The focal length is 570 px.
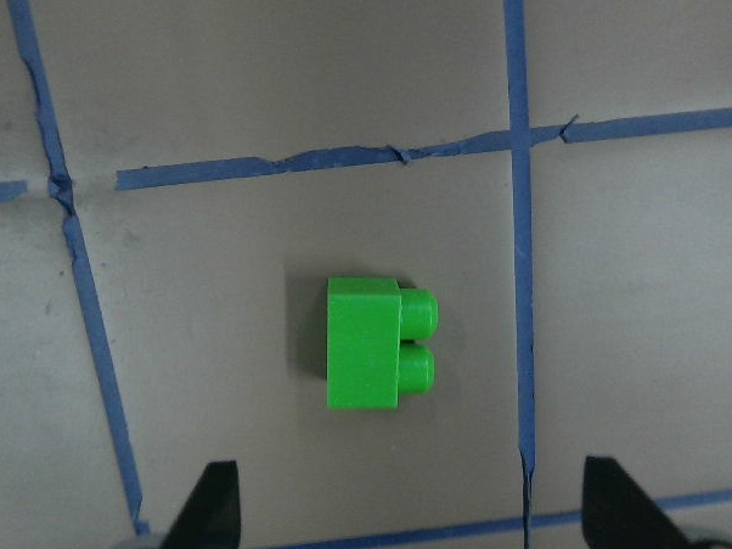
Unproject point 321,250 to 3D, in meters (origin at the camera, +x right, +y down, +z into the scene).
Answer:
(-0.024, -0.013, 0.307)

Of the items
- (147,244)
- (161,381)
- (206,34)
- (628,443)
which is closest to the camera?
(206,34)

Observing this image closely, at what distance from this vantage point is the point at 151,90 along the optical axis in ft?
0.918

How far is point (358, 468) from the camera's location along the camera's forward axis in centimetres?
34.7

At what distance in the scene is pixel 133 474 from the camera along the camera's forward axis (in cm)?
34.0

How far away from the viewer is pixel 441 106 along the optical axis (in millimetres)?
289

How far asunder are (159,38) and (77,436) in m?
0.228

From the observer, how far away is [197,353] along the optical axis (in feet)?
1.051

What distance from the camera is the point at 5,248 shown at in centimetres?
29.8

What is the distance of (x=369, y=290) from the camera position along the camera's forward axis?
0.953 feet

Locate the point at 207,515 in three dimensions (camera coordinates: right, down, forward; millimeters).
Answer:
(-33, 51, 120)

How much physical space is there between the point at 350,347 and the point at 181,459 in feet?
0.443

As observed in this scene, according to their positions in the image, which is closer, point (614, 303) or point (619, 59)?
point (619, 59)

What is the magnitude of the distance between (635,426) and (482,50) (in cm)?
24.1

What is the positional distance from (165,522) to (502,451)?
213 mm

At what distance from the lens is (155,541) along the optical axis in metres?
0.353

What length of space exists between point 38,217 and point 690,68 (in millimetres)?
347

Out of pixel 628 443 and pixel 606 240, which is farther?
pixel 628 443

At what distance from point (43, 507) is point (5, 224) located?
0.174 metres

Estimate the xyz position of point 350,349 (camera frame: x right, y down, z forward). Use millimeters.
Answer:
(-8, 39, 289)

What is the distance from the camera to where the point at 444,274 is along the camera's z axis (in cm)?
31.5

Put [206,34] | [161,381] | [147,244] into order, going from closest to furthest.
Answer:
[206,34] → [147,244] → [161,381]

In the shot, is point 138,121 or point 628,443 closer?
point 138,121
